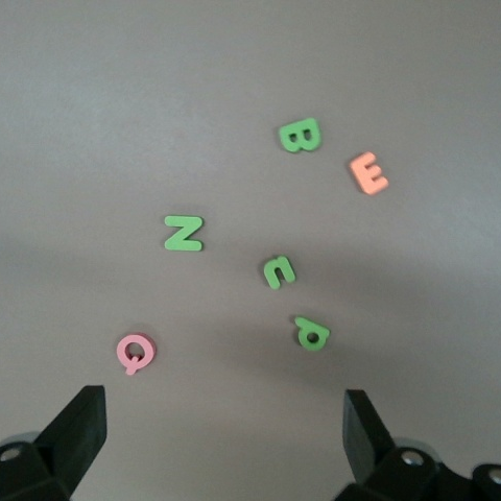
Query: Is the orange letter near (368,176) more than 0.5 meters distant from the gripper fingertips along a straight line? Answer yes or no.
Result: No.
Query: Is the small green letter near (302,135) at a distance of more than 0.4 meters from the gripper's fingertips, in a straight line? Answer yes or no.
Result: No.
